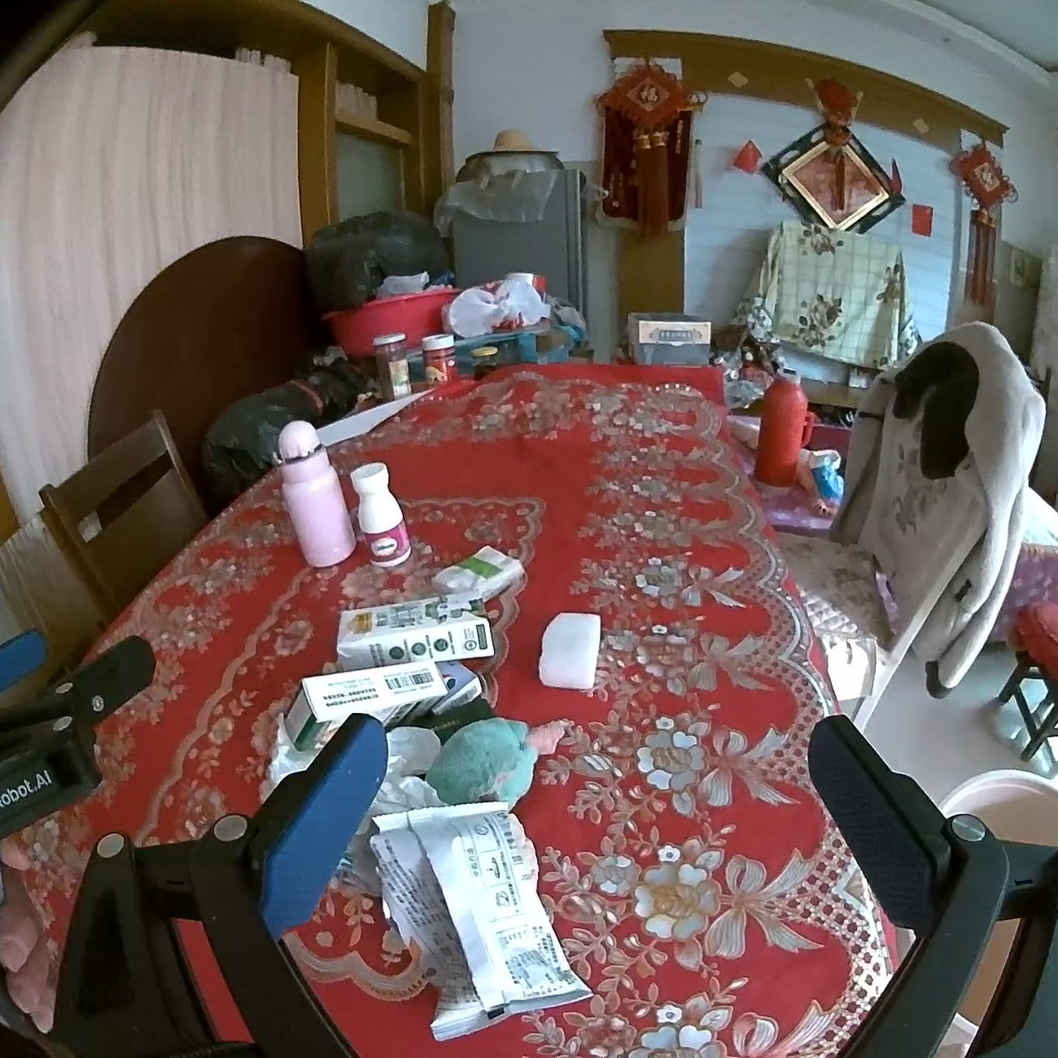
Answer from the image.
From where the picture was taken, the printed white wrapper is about 0.206 metres away.
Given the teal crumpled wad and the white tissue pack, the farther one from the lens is the white tissue pack.
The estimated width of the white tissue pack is 0.043 metres.
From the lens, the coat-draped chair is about 0.662 metres away.
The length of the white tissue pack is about 0.063 metres.
